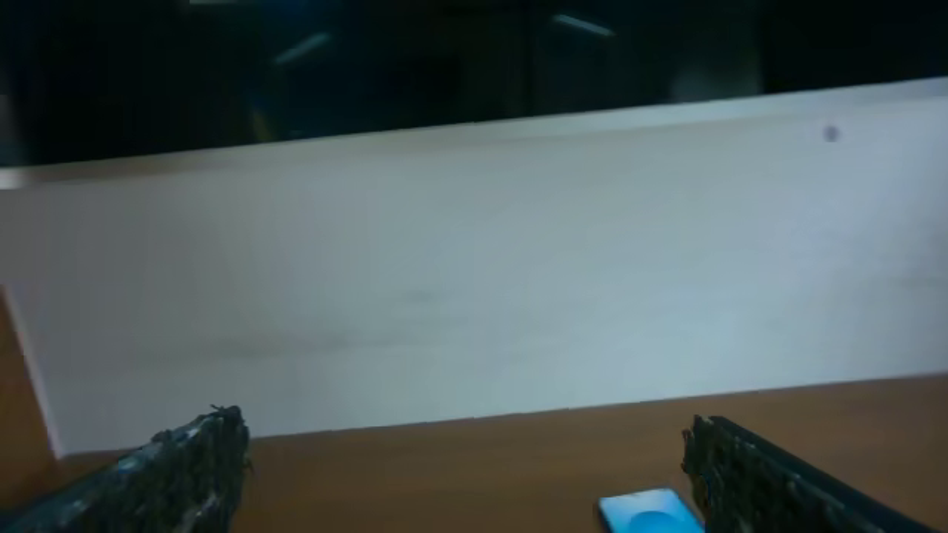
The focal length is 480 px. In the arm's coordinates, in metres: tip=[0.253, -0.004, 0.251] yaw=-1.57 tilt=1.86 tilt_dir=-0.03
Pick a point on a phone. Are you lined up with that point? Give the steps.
Phone: pixel (649, 511)
Where the gripper would land if lowered straight down: below the image
Offset right in the image ≈ 0.132 m
Offset up in the image ≈ 0.300 m
Image right, in the arm's axes = (cos(yaw), sin(yaw)) = (cos(-1.57), sin(-1.57)) = (0.001, -1.000)
Image up, in the arm's axes = (-sin(yaw), cos(yaw)) = (1.000, 0.001)
Move = offset right × image right + offset up × image up = 0.132 × (0.001, -1.000) + 0.300 × (1.000, 0.001) = (0.300, -0.132) m
Target = tip + move = (0.253, -0.004) + (0.300, -0.132) = (0.553, -0.136) m
Length of the move = √(0.300² + (-0.132)²) = 0.328 m
Lined up (within 0.02 m)? 0.328 ≥ 0.02, so no
